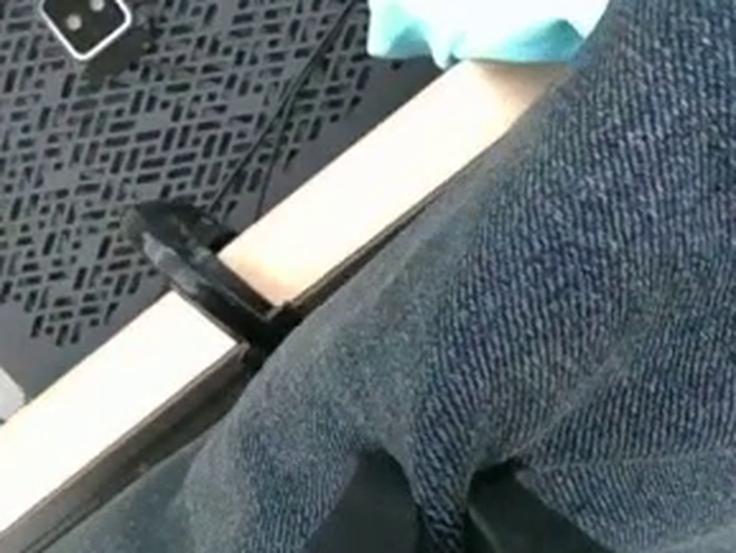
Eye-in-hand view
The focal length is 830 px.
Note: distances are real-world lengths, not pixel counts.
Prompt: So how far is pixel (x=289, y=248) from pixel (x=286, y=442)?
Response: About 16.6 cm, straight-line.

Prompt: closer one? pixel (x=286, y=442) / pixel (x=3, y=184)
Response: It's pixel (x=286, y=442).

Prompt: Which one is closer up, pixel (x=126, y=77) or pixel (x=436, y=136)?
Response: The nearer one is pixel (x=436, y=136).

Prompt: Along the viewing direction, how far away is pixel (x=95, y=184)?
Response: Approximately 51.9 cm.

